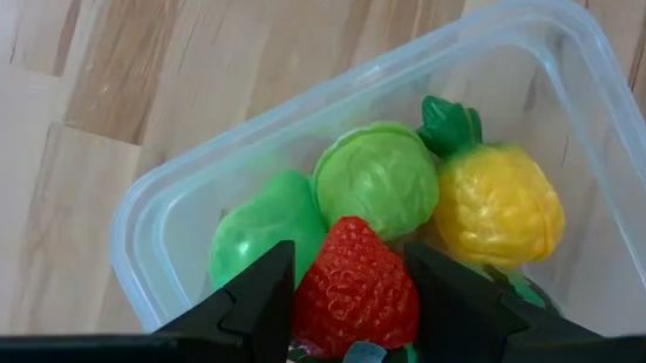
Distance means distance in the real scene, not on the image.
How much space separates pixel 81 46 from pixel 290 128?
0.354ft

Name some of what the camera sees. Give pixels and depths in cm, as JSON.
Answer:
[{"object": "red strawberry", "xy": [357, 289], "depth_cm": 8.8}]

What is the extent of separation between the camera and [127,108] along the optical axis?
0.607ft

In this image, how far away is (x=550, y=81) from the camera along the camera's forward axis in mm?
196

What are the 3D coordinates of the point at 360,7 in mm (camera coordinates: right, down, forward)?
(18, -86, 189)

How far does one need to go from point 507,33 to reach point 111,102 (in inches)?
7.86

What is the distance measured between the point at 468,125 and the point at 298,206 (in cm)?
8.0

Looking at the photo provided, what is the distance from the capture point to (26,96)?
0.601 ft

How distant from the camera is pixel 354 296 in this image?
87 mm

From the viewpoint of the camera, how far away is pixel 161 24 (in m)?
0.18

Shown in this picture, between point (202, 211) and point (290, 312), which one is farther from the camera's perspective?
point (202, 211)

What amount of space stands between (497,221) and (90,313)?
0.646 ft

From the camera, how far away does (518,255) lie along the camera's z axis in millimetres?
149

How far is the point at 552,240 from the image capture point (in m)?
0.15

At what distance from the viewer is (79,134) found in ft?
0.61

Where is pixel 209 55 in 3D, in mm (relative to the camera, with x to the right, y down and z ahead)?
(-56, -61, 187)

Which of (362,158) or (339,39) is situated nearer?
(362,158)

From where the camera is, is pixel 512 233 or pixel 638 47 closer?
pixel 512 233
